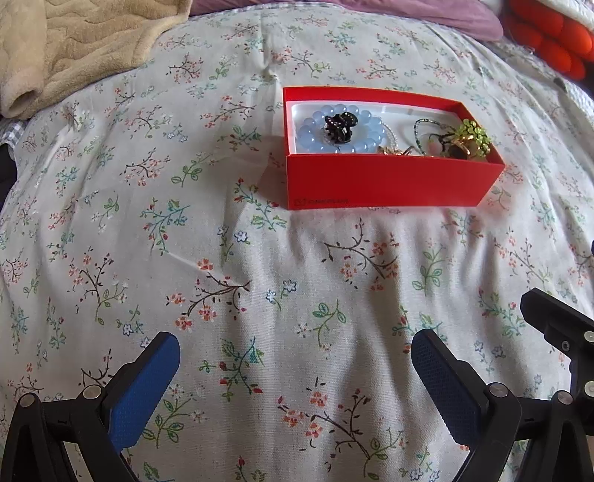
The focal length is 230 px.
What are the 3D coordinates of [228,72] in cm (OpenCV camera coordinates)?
(-9.7, -24.6, 31.3)

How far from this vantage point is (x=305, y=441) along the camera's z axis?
0.134 m

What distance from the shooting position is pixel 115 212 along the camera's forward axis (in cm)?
21.3

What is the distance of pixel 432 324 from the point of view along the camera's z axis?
17.2 cm

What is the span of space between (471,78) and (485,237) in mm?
319

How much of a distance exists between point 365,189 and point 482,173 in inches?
4.07

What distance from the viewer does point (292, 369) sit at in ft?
0.516

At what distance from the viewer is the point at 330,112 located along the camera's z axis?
20.9cm

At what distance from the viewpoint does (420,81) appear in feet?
1.001

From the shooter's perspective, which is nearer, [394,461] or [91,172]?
[394,461]

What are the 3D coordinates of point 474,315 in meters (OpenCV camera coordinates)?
(0.136, 0.051, 0.173)

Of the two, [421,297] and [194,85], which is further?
[194,85]

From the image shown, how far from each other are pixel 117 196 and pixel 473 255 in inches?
12.94

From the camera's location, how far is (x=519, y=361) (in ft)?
0.480

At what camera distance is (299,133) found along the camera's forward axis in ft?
0.647

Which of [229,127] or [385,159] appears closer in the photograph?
[385,159]

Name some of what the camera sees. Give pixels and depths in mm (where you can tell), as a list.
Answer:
- red open box [386,182]: 190 mm
- black hair clip [340,126]: 191 mm
- pale blue bead bracelet [316,145]

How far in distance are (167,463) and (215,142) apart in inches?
10.63
